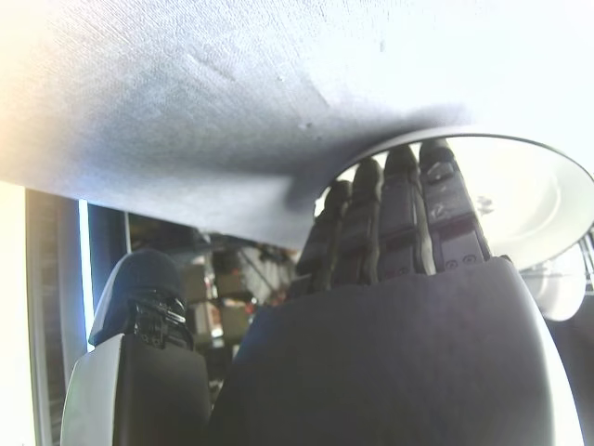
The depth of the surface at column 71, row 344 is 15.2 inches.
